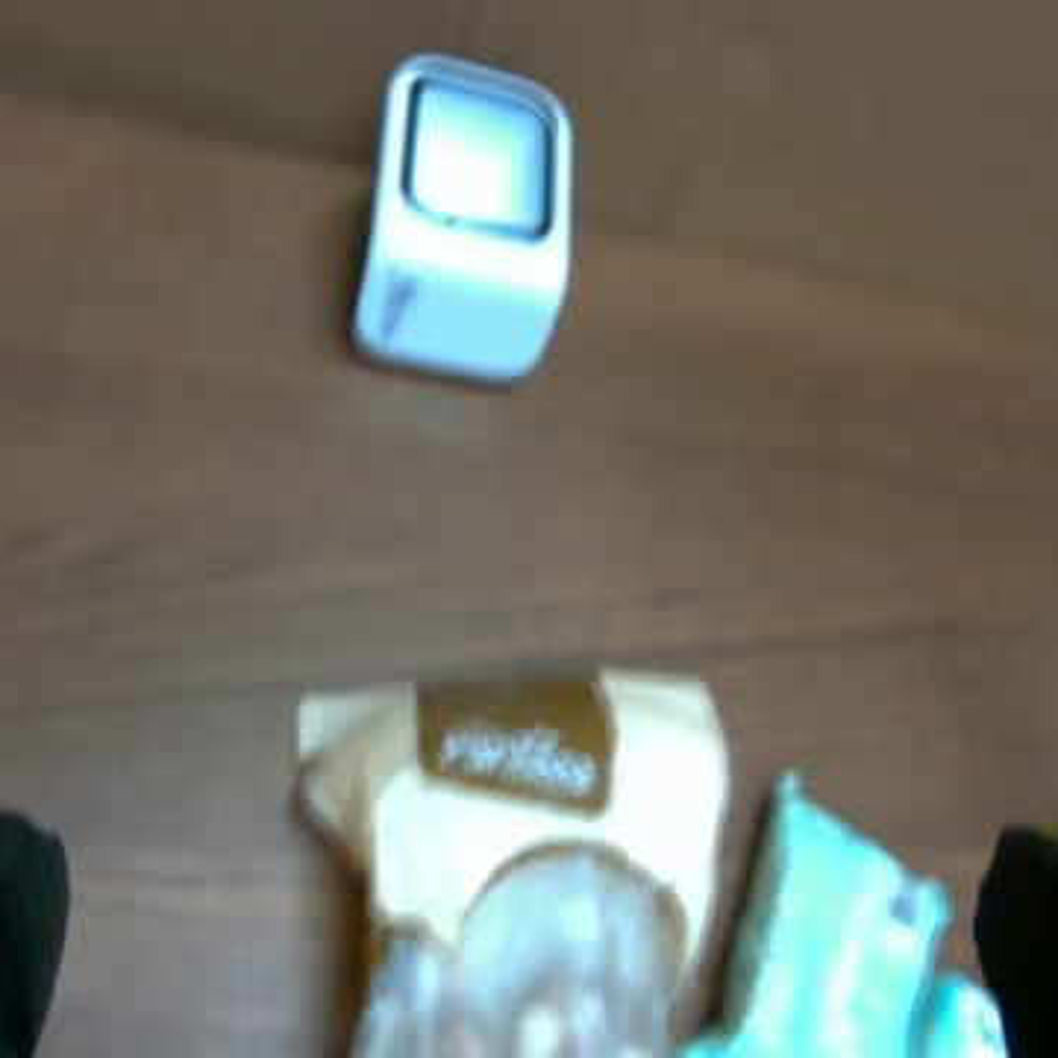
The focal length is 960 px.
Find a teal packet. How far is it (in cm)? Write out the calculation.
Location: (841, 927)
Edge pixels: (744, 916), (927, 981)
Apparent size = √((927 − 744)² + (981 − 916)²) = 194 px
Real size ≈ 7.3 cm
Distance from the camera = focal length × real size / apparent size = 960 × 7.3 / 194 = 36.1 cm
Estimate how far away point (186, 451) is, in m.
0.394
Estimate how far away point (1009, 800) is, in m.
0.434
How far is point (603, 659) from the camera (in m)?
0.404
